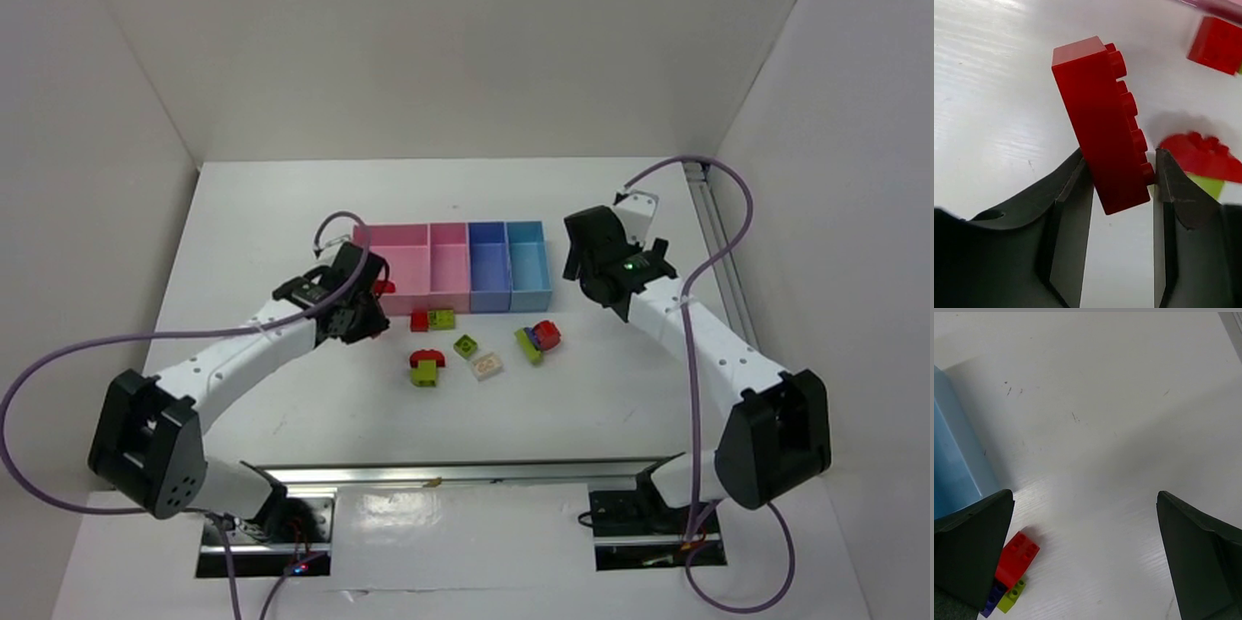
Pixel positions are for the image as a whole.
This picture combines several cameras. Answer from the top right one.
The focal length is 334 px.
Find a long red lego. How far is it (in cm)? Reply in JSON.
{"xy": [1103, 123], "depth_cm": 11.8}
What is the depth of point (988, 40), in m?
0.205
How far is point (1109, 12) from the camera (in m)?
0.216
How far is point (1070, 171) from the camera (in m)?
0.111
